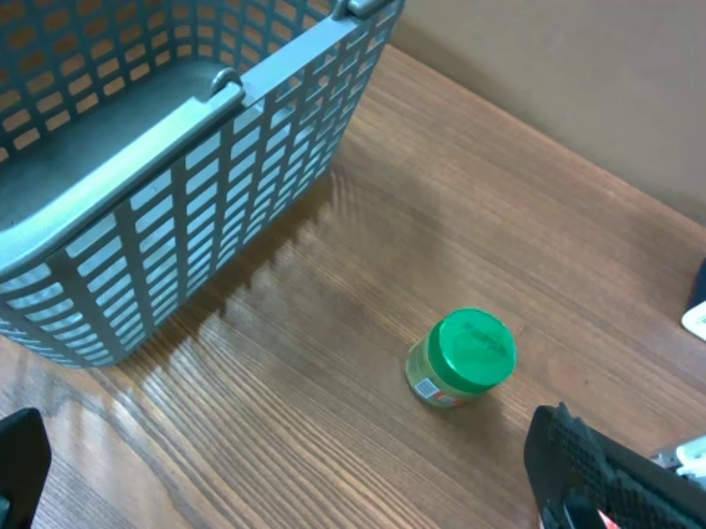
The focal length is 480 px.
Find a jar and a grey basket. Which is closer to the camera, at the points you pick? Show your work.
Jar: at (462, 359), depth ≈ 37.5 cm
Grey basket: at (71, 144), depth ≈ 50.8 cm
Compare the depths: 37.5 < 50.8
Closer: jar
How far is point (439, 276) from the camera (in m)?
0.51
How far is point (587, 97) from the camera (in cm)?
58.7
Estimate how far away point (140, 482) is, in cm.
38.0
